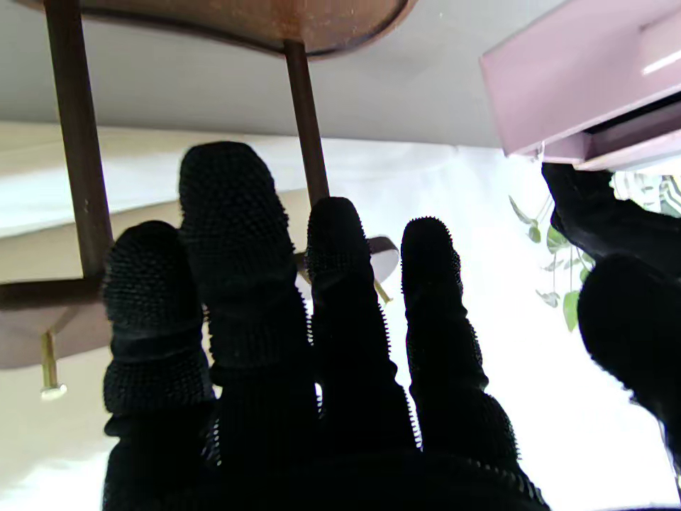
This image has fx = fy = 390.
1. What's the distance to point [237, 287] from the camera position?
2.6 inches.
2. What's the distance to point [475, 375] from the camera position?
4.1 inches.
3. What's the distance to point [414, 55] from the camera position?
12.5 inches.
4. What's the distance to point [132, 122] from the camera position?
13.7 inches.
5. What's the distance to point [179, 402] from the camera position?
3.3 inches.
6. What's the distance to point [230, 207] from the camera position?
2.6 inches.
